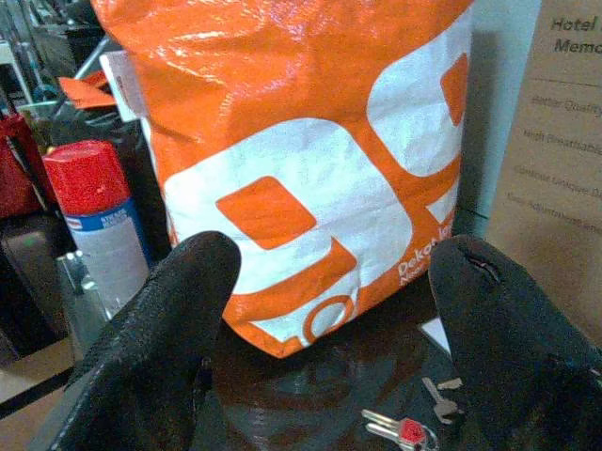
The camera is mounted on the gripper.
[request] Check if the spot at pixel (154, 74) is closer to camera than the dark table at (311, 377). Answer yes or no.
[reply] yes
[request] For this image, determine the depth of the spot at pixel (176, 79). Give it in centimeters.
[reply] The z-distance from the camera to the spot at pixel (176, 79) is 24.4 centimeters.
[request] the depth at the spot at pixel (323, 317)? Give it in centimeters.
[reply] The range from the camera to the spot at pixel (323, 317) is 34.1 centimeters.
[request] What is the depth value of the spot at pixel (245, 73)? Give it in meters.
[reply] From the lens, the spot at pixel (245, 73) is about 0.238 meters away.
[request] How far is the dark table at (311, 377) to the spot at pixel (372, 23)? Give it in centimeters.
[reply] The segment joining the dark table at (311, 377) and the spot at pixel (372, 23) has a length of 28.8 centimeters.
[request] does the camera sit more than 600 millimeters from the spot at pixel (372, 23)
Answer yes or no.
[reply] no
